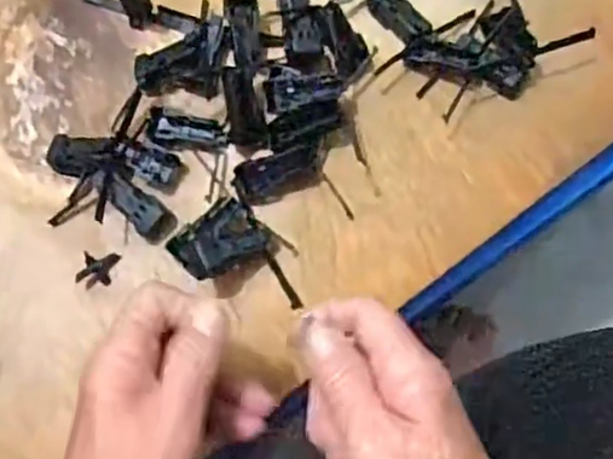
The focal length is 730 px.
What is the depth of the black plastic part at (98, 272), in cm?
42.5
